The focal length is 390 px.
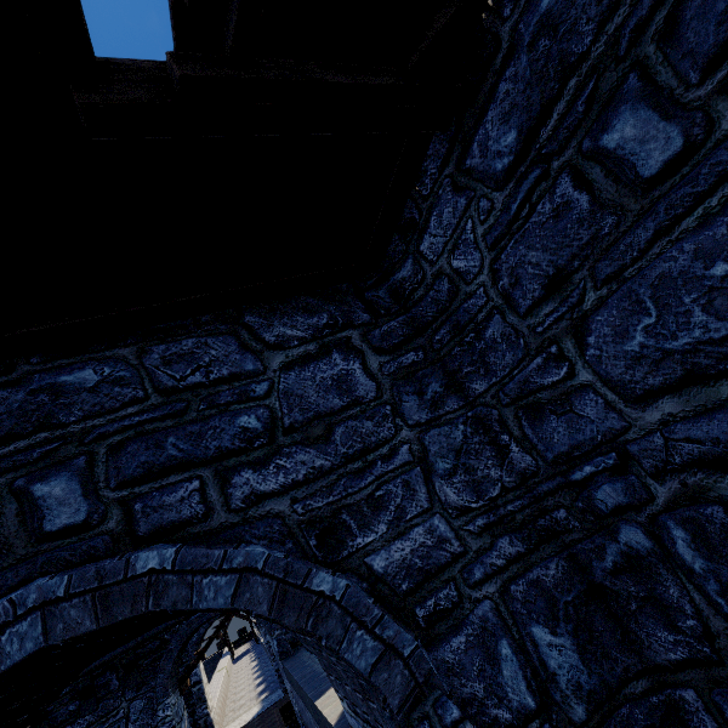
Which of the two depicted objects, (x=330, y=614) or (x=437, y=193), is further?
(x=437, y=193)

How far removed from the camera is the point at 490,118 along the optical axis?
92.4 inches

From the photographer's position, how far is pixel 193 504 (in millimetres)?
2349

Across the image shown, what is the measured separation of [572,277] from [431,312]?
1259 mm

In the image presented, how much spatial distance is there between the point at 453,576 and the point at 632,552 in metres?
1.11

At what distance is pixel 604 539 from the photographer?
99.4 inches

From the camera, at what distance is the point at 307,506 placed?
8.23 ft

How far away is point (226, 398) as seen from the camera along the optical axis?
9.01 feet

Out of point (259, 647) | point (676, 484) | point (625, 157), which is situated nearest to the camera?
point (625, 157)

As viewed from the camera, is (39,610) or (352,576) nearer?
(39,610)

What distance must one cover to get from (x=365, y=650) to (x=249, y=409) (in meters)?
1.61

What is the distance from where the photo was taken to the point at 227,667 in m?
31.9

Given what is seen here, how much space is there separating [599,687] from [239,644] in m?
69.5

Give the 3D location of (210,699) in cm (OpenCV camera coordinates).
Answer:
(-677, 1481, 1737)

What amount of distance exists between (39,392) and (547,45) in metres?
3.51

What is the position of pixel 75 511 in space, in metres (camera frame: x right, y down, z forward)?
(-1.60, 0.82, 2.18)

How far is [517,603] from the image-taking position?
2529mm

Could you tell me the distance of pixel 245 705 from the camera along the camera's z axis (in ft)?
65.4

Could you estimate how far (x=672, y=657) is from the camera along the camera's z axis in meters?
2.32

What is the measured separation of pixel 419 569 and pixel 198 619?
12.0 metres

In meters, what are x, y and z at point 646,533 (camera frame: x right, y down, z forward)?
(1.67, 1.00, 2.28)

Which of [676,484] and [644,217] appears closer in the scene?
[644,217]

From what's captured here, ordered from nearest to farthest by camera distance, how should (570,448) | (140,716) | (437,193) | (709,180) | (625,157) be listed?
(709,180) → (625,157) → (570,448) → (437,193) → (140,716)
